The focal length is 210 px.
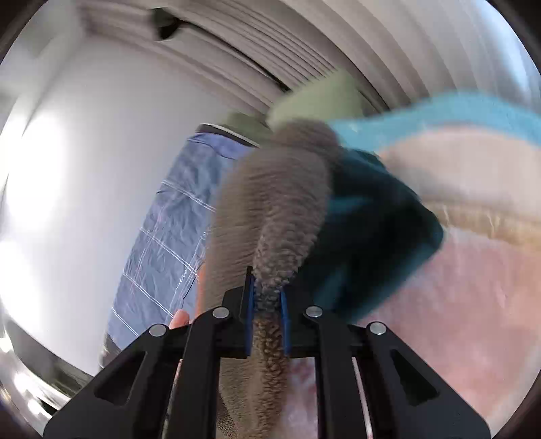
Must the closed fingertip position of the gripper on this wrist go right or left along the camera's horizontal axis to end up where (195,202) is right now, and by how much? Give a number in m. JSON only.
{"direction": "left", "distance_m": 0.366}

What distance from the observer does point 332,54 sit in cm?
53.8

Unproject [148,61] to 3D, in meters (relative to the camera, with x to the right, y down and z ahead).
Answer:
(-0.822, -1.074, 0.929)

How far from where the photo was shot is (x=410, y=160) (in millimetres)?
219

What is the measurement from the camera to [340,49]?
509 mm

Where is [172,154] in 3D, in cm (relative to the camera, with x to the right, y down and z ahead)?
(-57.6, -38.8, 111.3)

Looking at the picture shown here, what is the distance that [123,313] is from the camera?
3.089 feet

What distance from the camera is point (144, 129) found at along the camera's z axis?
3.373 ft

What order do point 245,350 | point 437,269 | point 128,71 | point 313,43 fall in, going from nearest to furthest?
point 245,350 → point 437,269 → point 313,43 → point 128,71

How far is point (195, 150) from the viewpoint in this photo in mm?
1029

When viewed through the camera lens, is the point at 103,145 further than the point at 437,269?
Yes

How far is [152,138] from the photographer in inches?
41.54

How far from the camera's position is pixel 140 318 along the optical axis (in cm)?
93.1

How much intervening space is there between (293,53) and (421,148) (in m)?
0.687

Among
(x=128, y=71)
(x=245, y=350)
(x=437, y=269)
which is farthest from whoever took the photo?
(x=128, y=71)

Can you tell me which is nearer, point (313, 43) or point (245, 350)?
point (245, 350)

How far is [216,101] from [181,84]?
0.917 ft

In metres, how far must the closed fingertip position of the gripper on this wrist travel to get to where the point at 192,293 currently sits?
0.918

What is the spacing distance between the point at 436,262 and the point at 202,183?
1.013m

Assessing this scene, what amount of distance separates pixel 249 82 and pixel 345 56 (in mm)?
579

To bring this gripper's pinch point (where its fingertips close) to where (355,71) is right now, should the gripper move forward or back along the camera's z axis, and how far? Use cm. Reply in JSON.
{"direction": "forward", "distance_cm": 43.5}

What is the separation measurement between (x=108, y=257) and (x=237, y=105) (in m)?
1.289

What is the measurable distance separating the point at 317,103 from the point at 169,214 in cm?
86.4

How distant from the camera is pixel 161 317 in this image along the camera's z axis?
925mm

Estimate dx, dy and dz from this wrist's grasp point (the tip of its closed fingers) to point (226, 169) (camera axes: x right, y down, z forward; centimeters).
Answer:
(-20.8, -27.9, 86.6)

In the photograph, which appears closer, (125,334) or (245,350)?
(245,350)

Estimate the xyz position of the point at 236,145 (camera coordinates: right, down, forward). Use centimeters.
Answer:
(-16.4, -37.1, 100.3)
